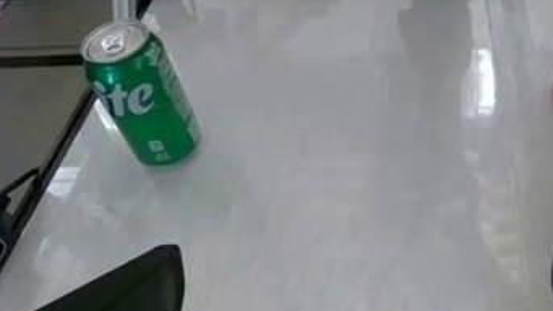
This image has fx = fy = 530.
point 67,151 camera range (millimetres): 561
closer one (point 506,238, point 216,156): point 506,238
depth to point 344,54 (millimetres): 581
point 321,102 observed depth (millimetres): 535
depth of point 130,198 (millimetres): 497
point 445,149 camera range (millimetres): 461
straight-line distance point 130,198 to point 344,54 (millimetres): 271
